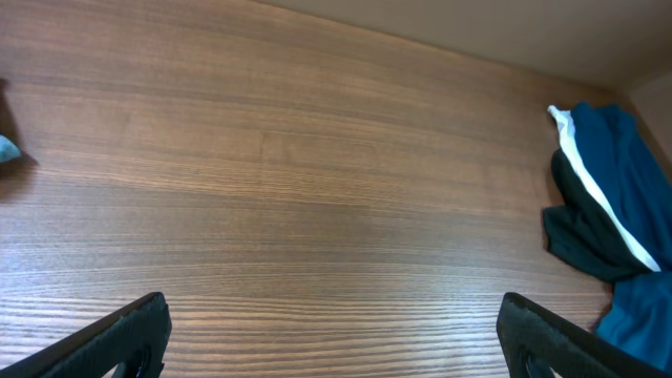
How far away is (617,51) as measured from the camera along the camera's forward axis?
74.6 cm

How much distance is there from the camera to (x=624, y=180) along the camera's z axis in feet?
2.131

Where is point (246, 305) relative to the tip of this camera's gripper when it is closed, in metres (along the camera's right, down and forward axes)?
(-0.094, 0.087, 0.260)

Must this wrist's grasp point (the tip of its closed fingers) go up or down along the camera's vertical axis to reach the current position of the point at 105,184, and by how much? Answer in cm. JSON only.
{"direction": "up", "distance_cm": 4.0}

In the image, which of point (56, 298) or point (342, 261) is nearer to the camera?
point (56, 298)

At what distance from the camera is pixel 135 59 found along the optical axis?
452 mm

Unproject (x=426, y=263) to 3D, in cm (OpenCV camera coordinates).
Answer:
(11.9, 9.7, 45.1)

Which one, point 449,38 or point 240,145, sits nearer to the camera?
point 240,145

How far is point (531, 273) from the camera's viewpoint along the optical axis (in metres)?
0.503

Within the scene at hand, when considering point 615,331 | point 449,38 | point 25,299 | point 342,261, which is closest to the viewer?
point 25,299

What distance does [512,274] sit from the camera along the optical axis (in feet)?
1.607

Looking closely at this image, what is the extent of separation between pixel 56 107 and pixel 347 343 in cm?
42.4

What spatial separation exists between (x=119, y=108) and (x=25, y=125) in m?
0.091

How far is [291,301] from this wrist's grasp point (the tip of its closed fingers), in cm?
29.5

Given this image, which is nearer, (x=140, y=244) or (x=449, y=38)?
(x=140, y=244)

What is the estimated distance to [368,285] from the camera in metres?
0.410

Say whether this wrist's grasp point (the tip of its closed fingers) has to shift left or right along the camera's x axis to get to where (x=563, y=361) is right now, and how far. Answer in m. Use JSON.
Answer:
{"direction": "right", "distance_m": 0.048}

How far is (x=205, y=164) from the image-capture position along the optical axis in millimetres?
414

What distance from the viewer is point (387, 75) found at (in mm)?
604

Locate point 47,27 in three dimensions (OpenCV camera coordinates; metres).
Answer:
(-0.369, -0.206, 0.430)

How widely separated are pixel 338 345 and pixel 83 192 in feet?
1.035

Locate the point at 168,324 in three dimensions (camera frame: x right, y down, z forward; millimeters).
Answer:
(-47, 38, 95)

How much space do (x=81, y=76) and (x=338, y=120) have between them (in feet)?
1.099

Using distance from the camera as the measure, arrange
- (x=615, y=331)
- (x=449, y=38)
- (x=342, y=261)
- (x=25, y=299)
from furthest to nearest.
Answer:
1. (x=449, y=38)
2. (x=615, y=331)
3. (x=342, y=261)
4. (x=25, y=299)

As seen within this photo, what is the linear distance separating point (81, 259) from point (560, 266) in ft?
2.075

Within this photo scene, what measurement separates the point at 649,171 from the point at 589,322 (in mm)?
396

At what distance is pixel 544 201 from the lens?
0.588 metres
